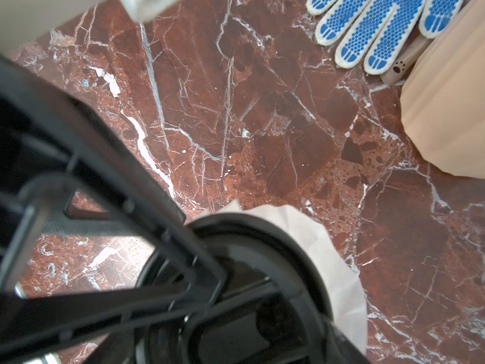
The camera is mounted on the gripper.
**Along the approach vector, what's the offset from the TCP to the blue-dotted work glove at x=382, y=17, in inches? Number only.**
10.2

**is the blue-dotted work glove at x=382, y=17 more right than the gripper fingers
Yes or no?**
Yes.

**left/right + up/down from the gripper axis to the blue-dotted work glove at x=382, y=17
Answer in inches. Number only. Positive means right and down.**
[7.3, -5.7]

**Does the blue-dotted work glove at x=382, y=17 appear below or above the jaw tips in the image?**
Above.

